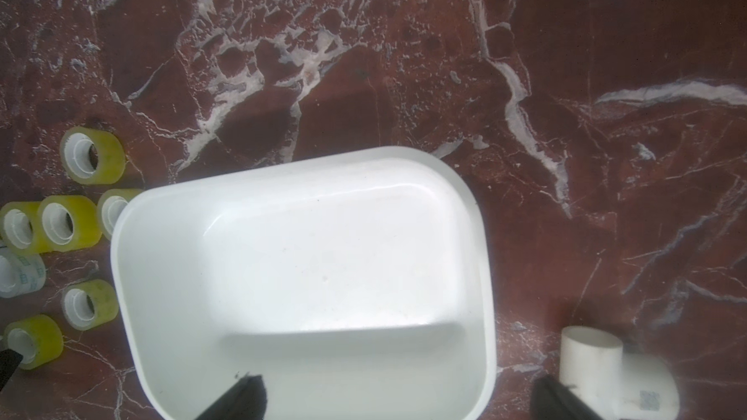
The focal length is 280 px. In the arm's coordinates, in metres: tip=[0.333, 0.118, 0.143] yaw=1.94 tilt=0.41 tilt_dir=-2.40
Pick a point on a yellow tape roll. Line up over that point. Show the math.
Yellow tape roll: pixel (90, 309)
Spot straight below the gripper: (422, 284)
Gap right in the image ≈ -0.334 m
Gap up in the image ≈ -0.045 m
Image right, in the arm's axes = (cos(yaw), sin(yaw)) = (cos(1.94), sin(1.94)) = (-0.361, 0.933)
Image up, in the arm's axes = (-sin(yaw), cos(yaw)) = (-0.933, -0.361)
Move = gap right × image right + gap up × image up = -0.334 × (-0.361, 0.933) + (-0.045) × (-0.933, -0.361) = (0.163, -0.295) m
Target = tip + move = (0.333, 0.118) + (0.163, -0.295) = (0.496, -0.177) m
Distance to move = √(0.163² + (-0.295)²) = 0.337 m
Lined up already (within 0.02 m)? 0.337 ≥ 0.02, so no
